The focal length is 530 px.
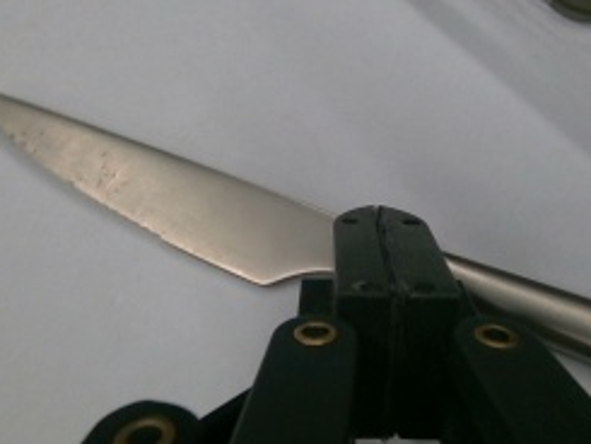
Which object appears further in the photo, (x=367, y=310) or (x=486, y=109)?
(x=486, y=109)

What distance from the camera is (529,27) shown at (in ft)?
0.459

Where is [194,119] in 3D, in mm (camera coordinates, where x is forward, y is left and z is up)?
(136, 26, 27)

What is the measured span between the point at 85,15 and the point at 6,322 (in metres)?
0.093

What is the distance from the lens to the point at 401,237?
8.9 centimetres

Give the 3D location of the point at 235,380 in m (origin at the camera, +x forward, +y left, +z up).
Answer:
(0.106, 0.012, -0.031)

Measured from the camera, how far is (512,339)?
0.227 feet

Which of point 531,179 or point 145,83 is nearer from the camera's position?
point 531,179

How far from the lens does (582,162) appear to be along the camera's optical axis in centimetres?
12.0

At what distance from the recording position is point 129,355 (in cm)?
11.0

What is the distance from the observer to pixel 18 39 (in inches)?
6.12

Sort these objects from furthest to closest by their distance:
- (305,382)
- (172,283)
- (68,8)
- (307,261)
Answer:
(68,8) > (172,283) > (307,261) > (305,382)

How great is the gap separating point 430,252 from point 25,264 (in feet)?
0.300

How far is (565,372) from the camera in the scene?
0.202 feet

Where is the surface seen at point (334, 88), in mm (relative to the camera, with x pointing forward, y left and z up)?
(137, -10, 35)

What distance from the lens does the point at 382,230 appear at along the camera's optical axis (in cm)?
9.2

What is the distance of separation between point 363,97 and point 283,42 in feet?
0.098

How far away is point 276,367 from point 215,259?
0.055 meters

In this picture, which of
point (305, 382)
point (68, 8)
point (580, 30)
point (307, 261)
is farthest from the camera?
point (68, 8)

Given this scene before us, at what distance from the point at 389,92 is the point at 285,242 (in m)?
0.058

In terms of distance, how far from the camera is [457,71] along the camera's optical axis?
135 millimetres

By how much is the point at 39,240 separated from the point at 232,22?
0.079m

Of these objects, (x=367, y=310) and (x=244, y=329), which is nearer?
(x=367, y=310)
